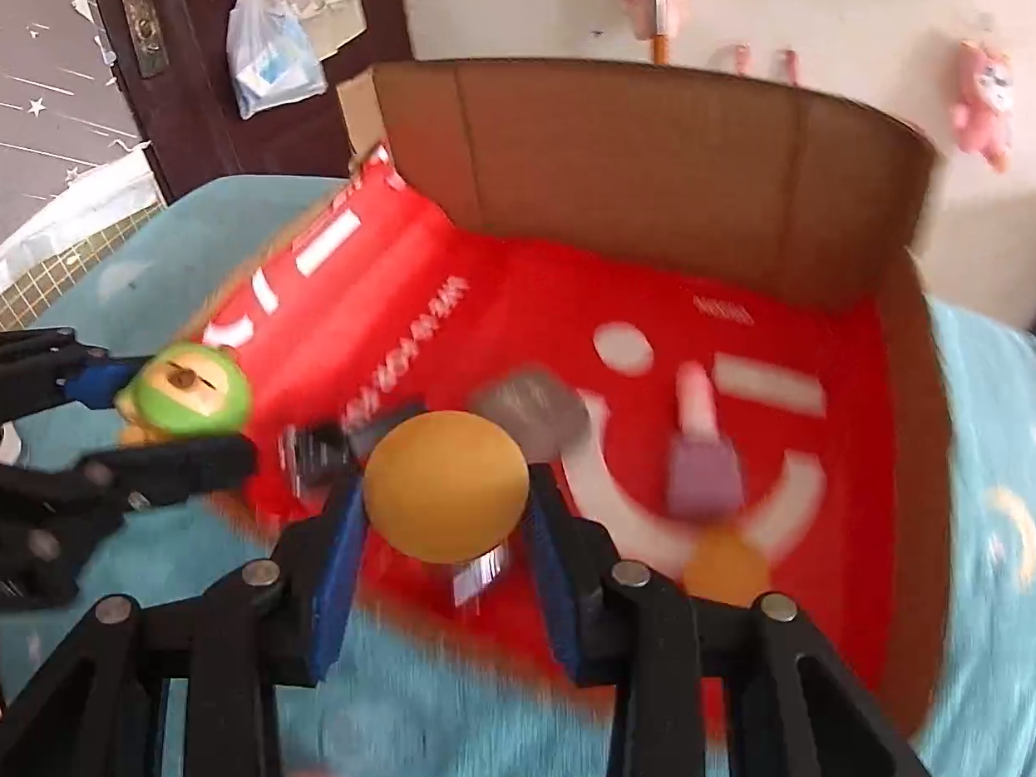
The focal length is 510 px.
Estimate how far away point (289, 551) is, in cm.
8.2
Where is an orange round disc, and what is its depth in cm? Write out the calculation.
Pixel: (448, 478)
Edges: (445, 411), (445, 563)
Apparent size = 563 - 411 = 152 px
Real size: about 3.5 cm
Distance from the camera = focal length * real size / apparent size = 510 * 3.5 / 152 = 11.7 cm
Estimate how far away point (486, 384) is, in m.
0.269
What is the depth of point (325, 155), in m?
1.143
